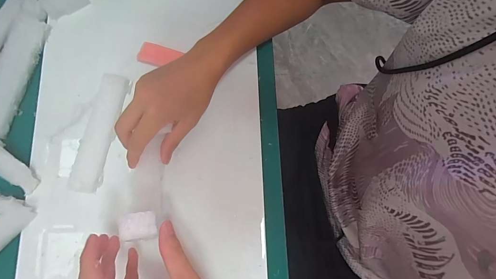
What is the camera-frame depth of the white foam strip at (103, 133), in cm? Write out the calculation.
Edge pixels: (116, 75), (81, 192)
Physical size across the line of sight ~ 15.8 cm
Apparent size = sqrt((116 - 81)**2 + (192 - 75)**2) = 122 px
Focal length ~ 270 px
Distance = focal length * physical size / apparent size = 270 * 15.8 / 122 = 35.0 cm
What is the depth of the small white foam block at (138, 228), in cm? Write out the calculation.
Edge pixels: (118, 227), (157, 227)
Physical size across the line of sight ~ 3.4 cm
Apparent size = 157 - 118 = 39 px
Distance = focal length * physical size / apparent size = 270 * 3.4 / 39 = 23.5 cm
